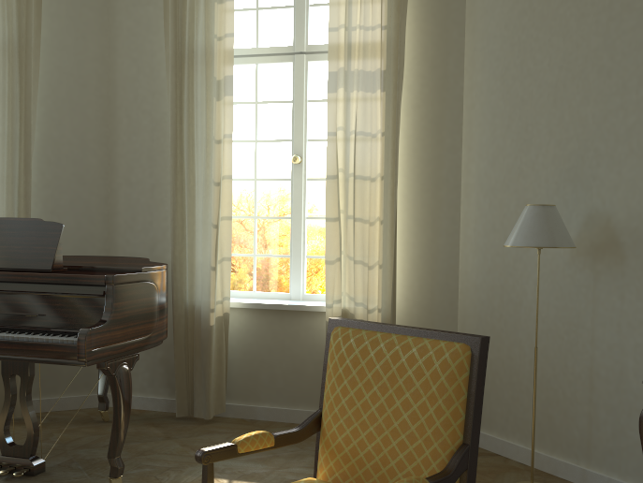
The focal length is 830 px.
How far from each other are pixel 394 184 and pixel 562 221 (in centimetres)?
142

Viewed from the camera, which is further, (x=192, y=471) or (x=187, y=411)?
(x=187, y=411)

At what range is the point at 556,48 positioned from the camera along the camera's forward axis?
190 inches

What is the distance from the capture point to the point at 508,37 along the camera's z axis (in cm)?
519

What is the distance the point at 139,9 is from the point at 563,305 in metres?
3.78

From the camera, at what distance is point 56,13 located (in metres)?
6.17

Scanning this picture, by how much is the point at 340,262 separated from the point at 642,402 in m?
2.21

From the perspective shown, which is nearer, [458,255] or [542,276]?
[542,276]

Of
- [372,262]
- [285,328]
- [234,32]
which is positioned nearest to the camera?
[372,262]

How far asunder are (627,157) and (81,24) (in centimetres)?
405

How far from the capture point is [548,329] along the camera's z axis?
4.84 meters

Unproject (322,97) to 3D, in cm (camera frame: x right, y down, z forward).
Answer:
(1, -106, 620)

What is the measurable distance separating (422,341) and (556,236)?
195 centimetres

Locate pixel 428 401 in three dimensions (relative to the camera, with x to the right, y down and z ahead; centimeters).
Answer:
(33, 49, 255)

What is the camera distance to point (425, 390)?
257 centimetres

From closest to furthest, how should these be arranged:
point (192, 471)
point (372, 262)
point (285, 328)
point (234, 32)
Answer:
point (192, 471) → point (372, 262) → point (285, 328) → point (234, 32)

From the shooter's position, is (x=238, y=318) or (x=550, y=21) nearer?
(x=550, y=21)

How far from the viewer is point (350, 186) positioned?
566cm

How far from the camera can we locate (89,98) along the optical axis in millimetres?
6291

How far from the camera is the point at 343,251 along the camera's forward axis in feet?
18.9

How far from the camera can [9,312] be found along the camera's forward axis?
4333mm

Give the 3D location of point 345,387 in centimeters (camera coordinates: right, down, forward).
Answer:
(8, 50, 281)

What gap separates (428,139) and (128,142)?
228 centimetres
